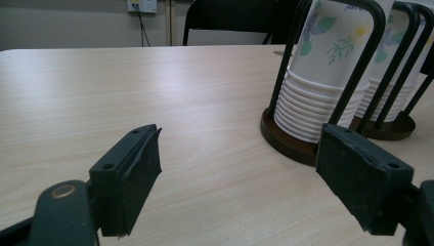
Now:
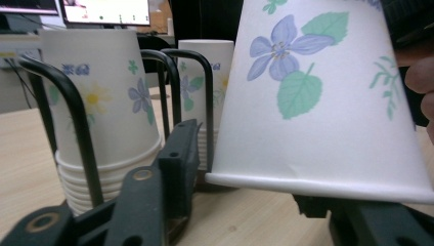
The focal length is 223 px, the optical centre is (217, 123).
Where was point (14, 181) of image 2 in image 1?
[209, 95]
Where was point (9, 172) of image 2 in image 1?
[201, 88]
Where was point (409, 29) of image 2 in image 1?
out of view
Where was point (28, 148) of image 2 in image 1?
[202, 74]
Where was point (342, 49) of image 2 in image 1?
out of view
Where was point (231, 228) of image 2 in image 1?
hidden
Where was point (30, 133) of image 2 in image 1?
[195, 64]
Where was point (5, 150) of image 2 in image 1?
[187, 72]
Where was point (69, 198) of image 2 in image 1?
[291, 108]
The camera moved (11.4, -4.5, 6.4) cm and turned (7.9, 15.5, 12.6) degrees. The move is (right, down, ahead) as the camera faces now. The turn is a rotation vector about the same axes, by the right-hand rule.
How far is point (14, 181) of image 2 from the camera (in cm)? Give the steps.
In image 1: (209, 95)
Lens distortion: small
Without the rotation = (209, 95) rotated by (-7.9, -15.5, -12.6) degrees = (144, 135)
Disparity in x = 144 - 14 = 130 px
Pixels from centre = 144 - 217 = -73 px
Depth = (focal length * move right - pixels from centre * move ahead) / disparity = (223 * 11.4 - (-73) * 6.4) / 130 = (2542.2 - (-467.2)) / 130 = 3009.4 / 130 = 23.1 cm
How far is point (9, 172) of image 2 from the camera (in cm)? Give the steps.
In image 1: (201, 88)
Lens distortion: small
Without the rotation = (201, 88) rotated by (-7.9, -15.5, -12.6) degrees = (134, 129)
Disparity in x = 134 - 9 = 125 px
Pixels from centre = 134 - 217 = -83 px
Depth = (focal length * move right - pixels from centre * move ahead) / disparity = (223 * 11.4 - (-83) * 6.4) / 125 = (2542.2 - (-531.2)) / 125 = 3073.4 / 125 = 24.6 cm
